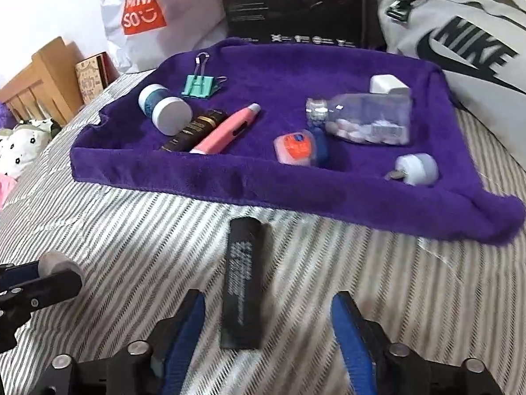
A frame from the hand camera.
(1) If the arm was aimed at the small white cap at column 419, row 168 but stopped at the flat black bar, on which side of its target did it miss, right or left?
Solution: left
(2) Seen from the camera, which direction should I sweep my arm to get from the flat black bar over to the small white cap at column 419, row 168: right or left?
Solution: right
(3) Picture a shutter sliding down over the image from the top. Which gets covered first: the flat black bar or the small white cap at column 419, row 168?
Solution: the small white cap
